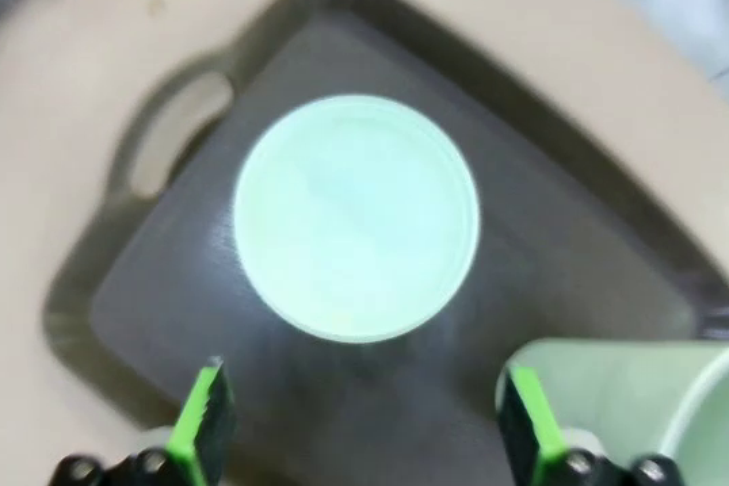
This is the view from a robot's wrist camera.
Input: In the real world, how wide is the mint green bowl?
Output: The estimated width of the mint green bowl is 4.5 in.
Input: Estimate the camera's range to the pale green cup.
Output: From where the picture was taken, the pale green cup is about 4.6 in away.
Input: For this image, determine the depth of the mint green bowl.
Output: The image puts the mint green bowl at a depth of 9.7 in.
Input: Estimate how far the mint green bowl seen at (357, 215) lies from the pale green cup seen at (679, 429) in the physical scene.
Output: From the pale green cup to the mint green bowl it is 6.9 in.
